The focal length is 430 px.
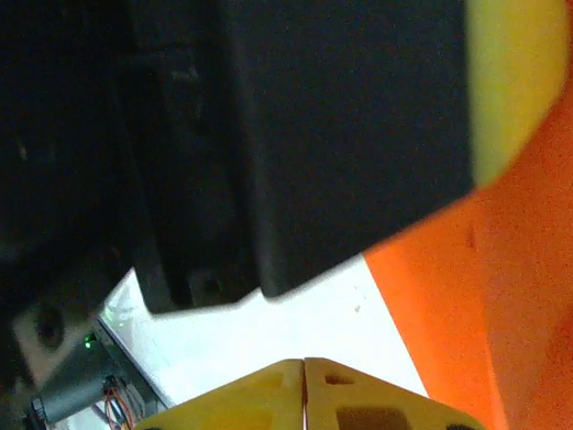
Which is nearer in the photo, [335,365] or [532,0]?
[532,0]

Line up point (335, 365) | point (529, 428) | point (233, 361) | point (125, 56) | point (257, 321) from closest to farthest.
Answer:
point (125, 56)
point (335, 365)
point (529, 428)
point (257, 321)
point (233, 361)

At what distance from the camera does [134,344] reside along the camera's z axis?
35.2cm

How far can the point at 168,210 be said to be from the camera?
6.6 centimetres

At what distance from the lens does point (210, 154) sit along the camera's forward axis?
64 millimetres

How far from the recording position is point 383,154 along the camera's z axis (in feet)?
0.20

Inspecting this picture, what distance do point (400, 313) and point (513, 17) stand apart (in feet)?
0.31

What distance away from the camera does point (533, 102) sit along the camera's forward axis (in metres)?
0.07

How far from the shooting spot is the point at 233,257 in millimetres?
69

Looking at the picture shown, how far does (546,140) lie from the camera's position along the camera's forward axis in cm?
8.9

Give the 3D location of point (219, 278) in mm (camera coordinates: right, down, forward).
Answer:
(-11, 10, 71)

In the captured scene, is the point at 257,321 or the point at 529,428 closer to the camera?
the point at 529,428

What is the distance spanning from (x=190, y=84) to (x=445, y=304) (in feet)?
0.30

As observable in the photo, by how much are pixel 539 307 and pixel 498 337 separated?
14 mm

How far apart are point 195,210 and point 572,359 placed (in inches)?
3.55

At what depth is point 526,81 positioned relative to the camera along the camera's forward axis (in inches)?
2.48

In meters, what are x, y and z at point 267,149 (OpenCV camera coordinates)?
(-0.003, -0.009, 0.059)

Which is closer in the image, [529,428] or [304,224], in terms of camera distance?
[304,224]

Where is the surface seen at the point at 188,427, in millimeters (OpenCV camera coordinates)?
(-15, 32, 65)

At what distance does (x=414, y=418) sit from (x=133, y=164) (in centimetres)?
5.7

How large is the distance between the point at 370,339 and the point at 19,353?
0.11 m

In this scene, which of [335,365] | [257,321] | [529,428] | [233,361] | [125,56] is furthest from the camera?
[233,361]

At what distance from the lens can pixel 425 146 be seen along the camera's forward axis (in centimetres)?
6.0
